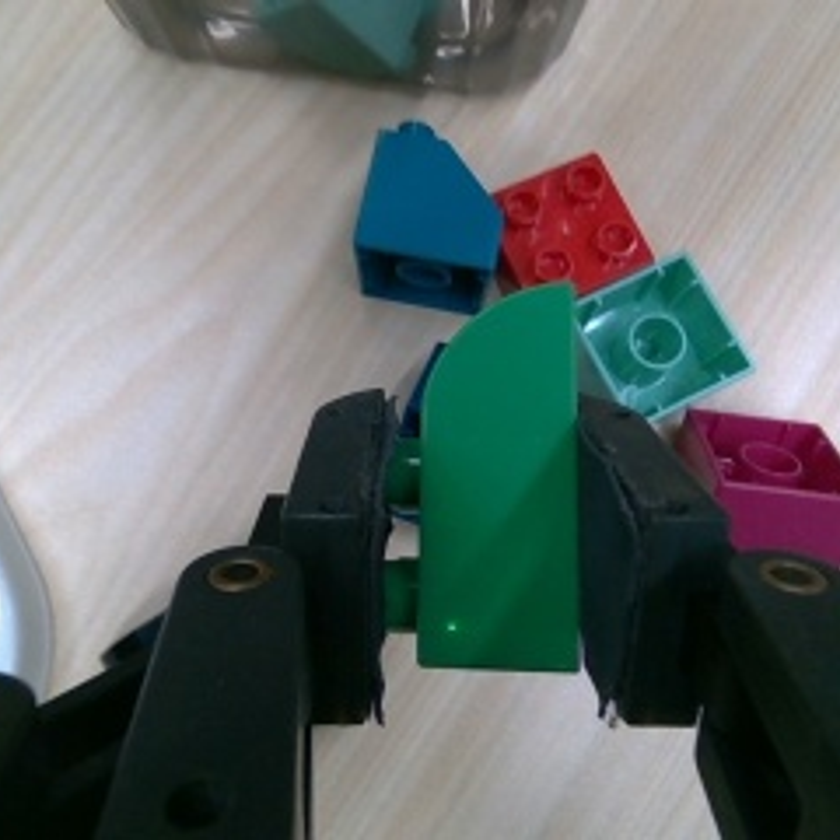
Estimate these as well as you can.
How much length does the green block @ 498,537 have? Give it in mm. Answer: ~45 millimeters.
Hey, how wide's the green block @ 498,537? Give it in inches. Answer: ~0.7 inches.
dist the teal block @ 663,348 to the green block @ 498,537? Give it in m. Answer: ~0.101 meters.
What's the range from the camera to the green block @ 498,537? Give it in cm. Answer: ~9.3 centimeters.
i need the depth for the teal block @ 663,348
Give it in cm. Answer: ~17.6 centimeters.
